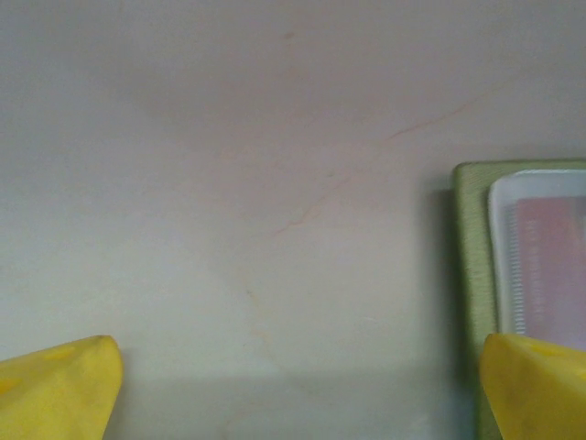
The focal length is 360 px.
whats closer to the camera point (197, 367) or point (549, 361)
Point (549, 361).

What depth does the camera see point (48, 291) at in inches?
About 4 inches.

Work out how far point (251, 263) is from the camera's viewpoint. I need it in inches.
About 4 inches.

Depth estimate for point (359, 420), please. I need it in inches.
About 4 inches.

Estimate how far point (549, 361) lies from point (320, 113) in the physical scene. I need it in inches.
About 3 inches.

Find the depth of point (320, 113). I need it in inches.
About 4 inches.

depth from camera for point (434, 267)
I need it in inches.
About 4 inches.

How far from point (197, 367) is point (434, 267) in inches?
About 3 inches.

